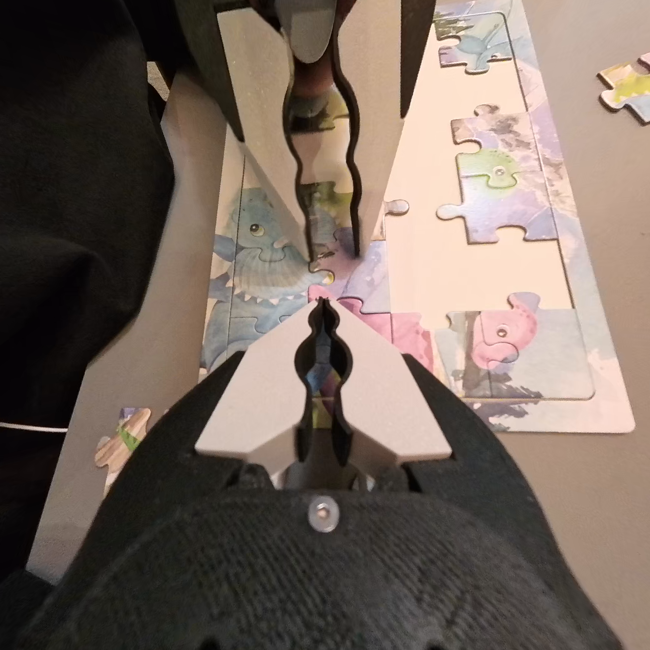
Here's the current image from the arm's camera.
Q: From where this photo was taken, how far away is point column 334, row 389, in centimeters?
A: 14.6
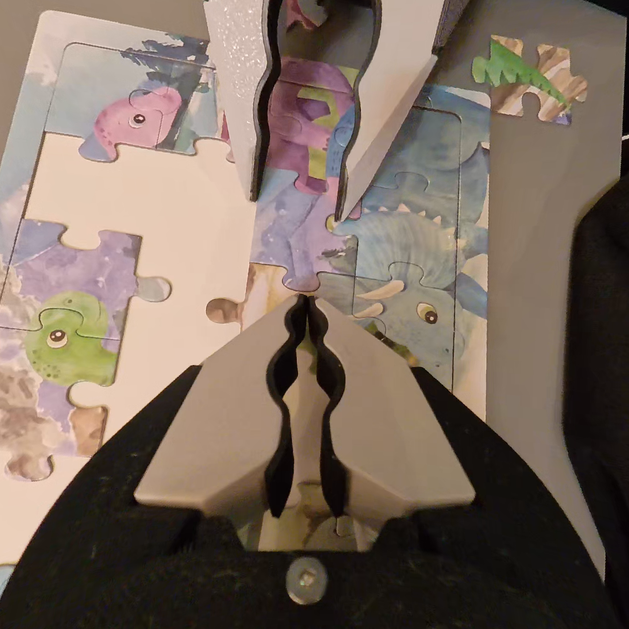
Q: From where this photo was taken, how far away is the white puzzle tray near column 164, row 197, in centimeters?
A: 15.9
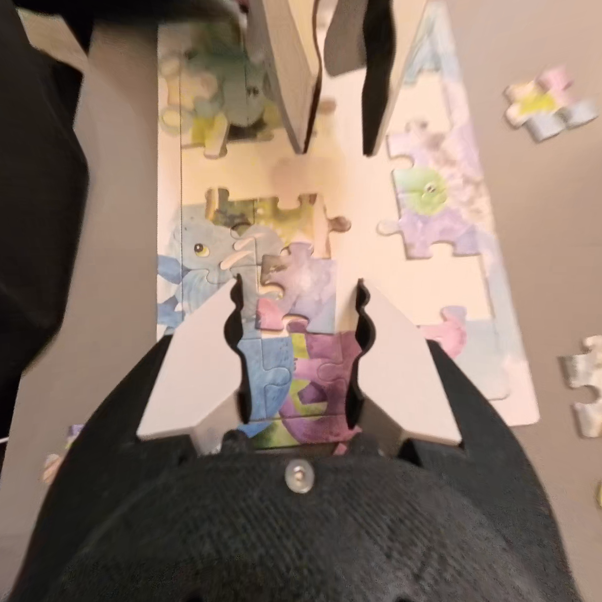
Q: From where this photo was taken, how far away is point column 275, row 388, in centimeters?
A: 14.7
